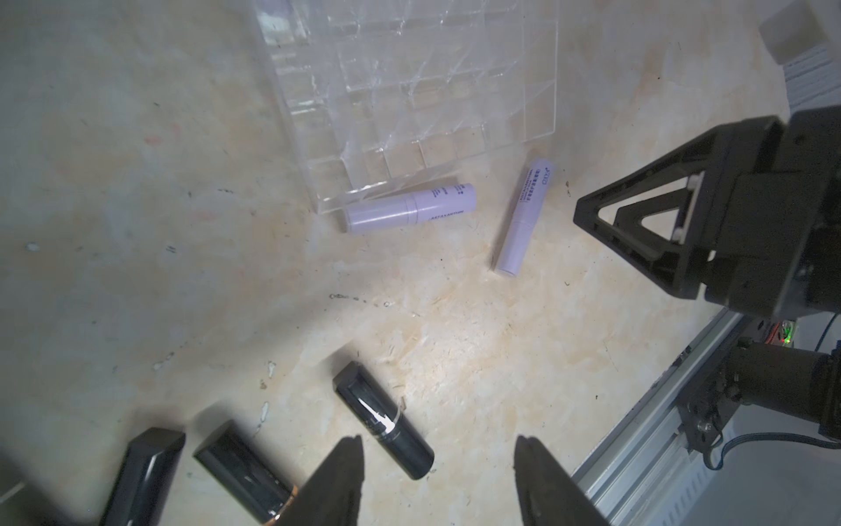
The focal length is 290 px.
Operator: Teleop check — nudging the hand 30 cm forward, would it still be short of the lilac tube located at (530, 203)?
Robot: no
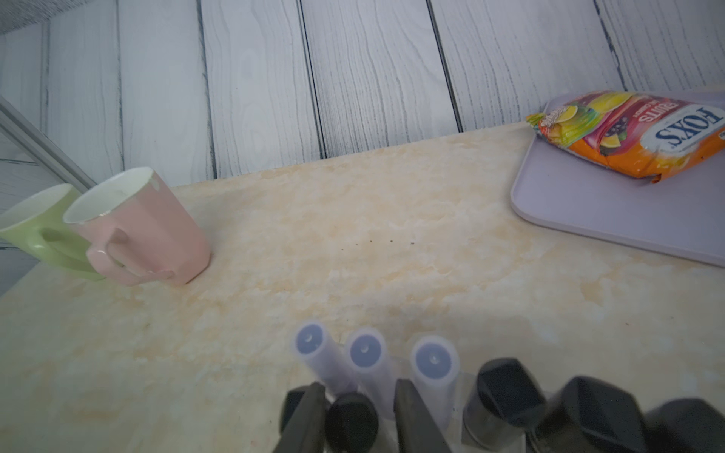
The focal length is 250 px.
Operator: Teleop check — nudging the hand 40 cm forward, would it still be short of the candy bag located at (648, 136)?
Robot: no
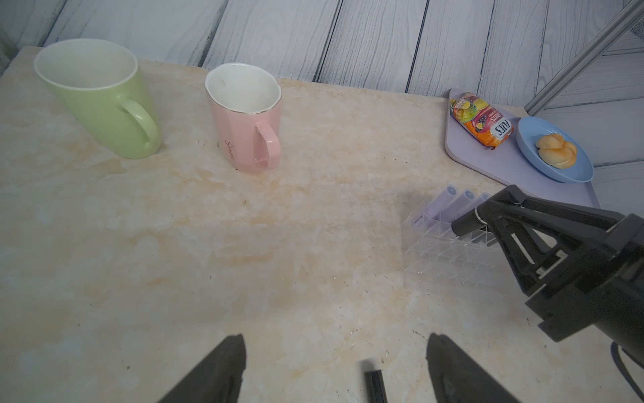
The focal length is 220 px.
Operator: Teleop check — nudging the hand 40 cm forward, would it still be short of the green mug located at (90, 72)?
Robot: no
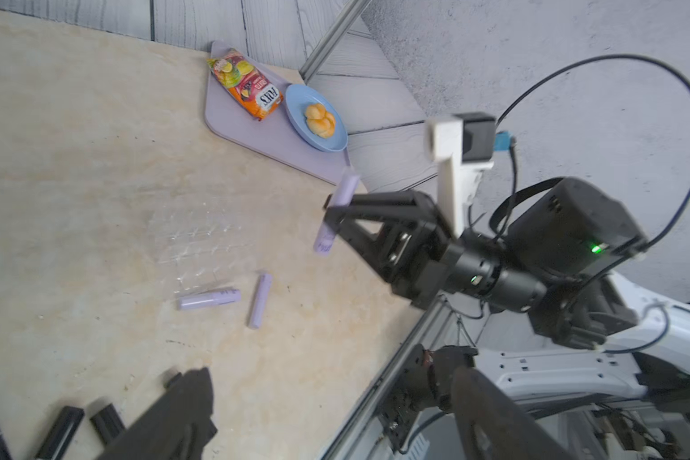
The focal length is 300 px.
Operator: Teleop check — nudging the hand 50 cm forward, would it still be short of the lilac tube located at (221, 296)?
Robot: no
